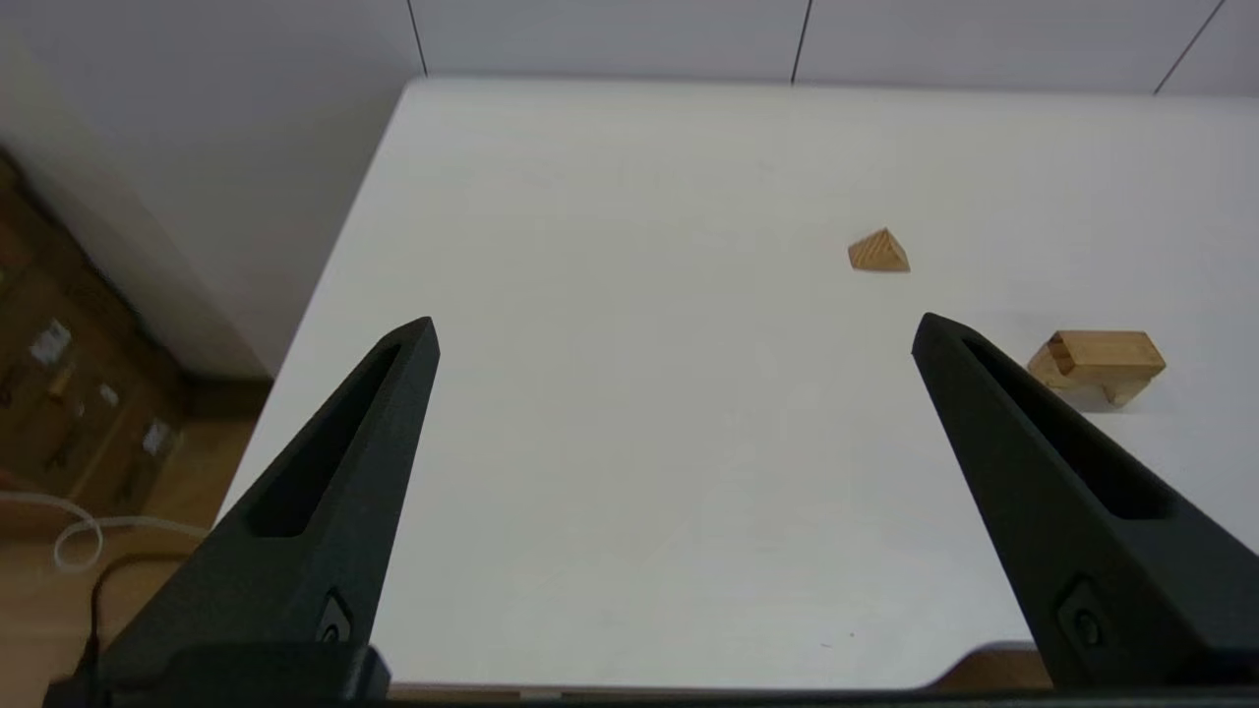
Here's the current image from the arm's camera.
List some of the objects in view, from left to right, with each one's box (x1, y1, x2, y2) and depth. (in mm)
wooden triangular block: [848, 228, 910, 271]; 504 mm
wooden bridge block: [1028, 330, 1166, 406]; 402 mm

